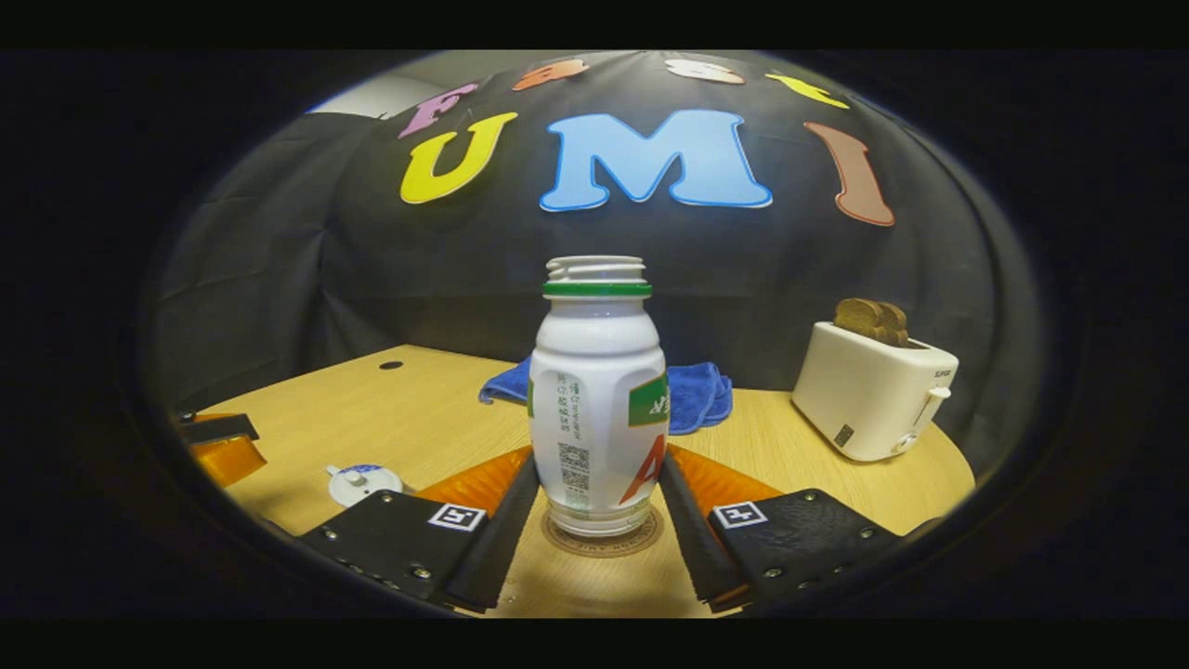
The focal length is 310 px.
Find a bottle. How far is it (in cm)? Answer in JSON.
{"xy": [596, 363], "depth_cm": 9.7}
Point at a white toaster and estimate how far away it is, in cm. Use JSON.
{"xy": [843, 398], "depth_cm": 23.5}
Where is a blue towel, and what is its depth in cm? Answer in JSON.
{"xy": [509, 386], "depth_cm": 38.9}
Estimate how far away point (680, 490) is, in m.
0.10
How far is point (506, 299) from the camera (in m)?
0.54
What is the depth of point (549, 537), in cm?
16.5
